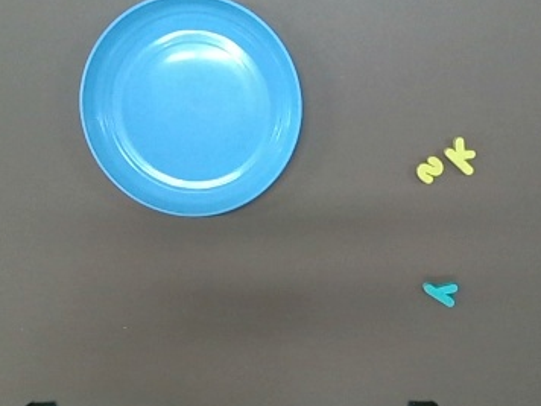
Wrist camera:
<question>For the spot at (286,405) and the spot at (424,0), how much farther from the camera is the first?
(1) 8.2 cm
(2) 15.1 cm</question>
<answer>(1) 8.2 cm</answer>
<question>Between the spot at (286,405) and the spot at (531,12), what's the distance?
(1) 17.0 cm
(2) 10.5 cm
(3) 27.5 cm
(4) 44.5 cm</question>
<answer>(4) 44.5 cm</answer>
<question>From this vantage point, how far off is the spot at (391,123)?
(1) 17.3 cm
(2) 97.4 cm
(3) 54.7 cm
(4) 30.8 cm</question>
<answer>(3) 54.7 cm</answer>
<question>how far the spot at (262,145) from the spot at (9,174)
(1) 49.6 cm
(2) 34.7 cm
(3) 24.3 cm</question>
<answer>(3) 24.3 cm</answer>
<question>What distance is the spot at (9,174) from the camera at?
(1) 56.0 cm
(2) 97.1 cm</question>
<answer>(1) 56.0 cm</answer>
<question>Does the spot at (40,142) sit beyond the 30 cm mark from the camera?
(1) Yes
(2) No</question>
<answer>(1) Yes</answer>
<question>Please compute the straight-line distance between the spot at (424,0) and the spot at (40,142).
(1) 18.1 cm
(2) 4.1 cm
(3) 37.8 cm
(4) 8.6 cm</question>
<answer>(3) 37.8 cm</answer>
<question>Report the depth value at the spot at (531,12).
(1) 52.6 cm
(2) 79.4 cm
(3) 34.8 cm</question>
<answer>(1) 52.6 cm</answer>
